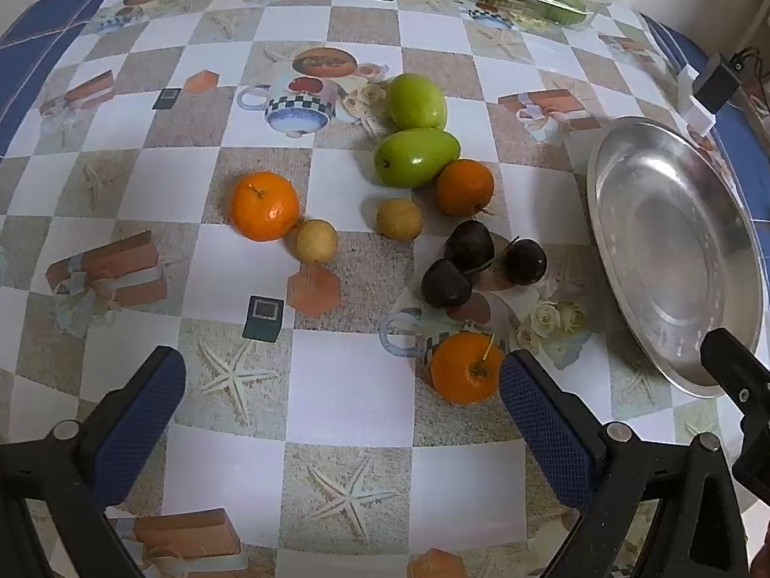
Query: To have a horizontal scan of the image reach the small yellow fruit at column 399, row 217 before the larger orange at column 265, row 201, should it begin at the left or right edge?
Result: Right.
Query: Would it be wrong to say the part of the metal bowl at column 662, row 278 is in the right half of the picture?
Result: No.
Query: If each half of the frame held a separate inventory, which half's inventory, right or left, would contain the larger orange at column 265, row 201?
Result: Left.
